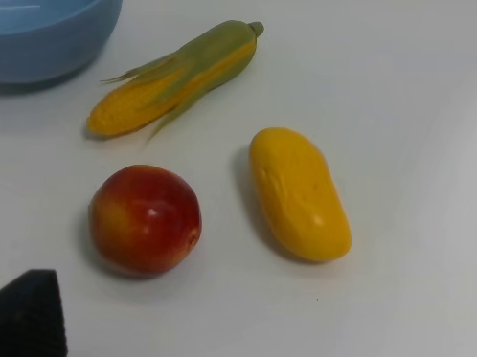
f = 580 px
(1) What would the mango measure tip to tip (cm)? Format: JSON
Solution: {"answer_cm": 11.4}
(2) please estimate depth for the pomegranate
Report lengths in cm. Format: JSON
Solution: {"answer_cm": 38.2}
(3) More than 4.6 centimetres wide: is that true of the mango? Format: JSON
Solution: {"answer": true}
(4) Estimate the pomegranate's real width, not how big it looks in the image. Report lengths in cm. Format: JSON
Solution: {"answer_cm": 7.5}
(5) What is the distance between the camera and the bowl (cm)? Format: JSON
Solution: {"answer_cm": 59.2}
